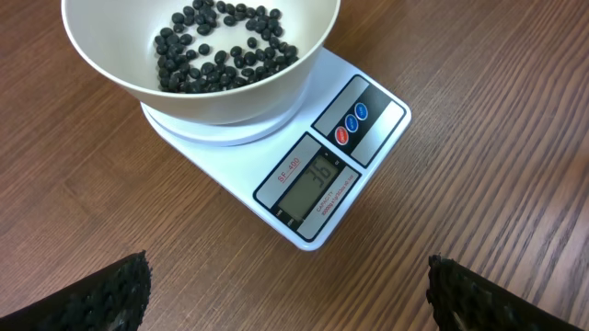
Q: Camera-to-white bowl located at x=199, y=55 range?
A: 239 mm
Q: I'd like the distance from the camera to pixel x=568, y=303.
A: 222 mm
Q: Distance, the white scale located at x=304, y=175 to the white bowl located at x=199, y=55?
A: 128 mm
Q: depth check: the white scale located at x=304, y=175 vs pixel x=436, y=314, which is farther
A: The white scale located at x=304, y=175
